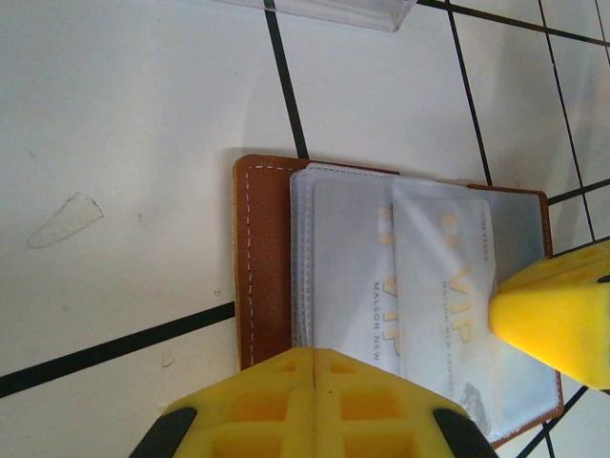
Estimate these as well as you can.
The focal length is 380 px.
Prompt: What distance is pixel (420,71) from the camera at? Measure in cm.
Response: 15 centimetres

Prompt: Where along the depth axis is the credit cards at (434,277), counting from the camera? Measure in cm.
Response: 12 centimetres

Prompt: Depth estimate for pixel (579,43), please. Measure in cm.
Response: 25 centimetres

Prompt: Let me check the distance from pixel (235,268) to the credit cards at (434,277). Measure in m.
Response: 0.07 metres

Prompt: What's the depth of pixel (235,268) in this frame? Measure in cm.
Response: 10 centimetres

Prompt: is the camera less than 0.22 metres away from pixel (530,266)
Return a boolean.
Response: true

